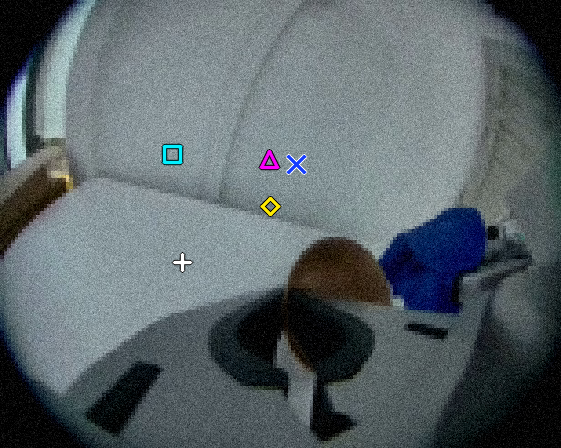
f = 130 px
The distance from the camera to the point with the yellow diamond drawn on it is 11.8 in.
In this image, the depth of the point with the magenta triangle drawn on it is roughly 9.3 in.
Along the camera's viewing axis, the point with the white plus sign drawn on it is 5.2 in out.
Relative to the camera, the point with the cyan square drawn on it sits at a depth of 6.9 in.
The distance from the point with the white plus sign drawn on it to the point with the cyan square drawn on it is 7.3 in.
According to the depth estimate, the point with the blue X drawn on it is 10.0 in from the camera.
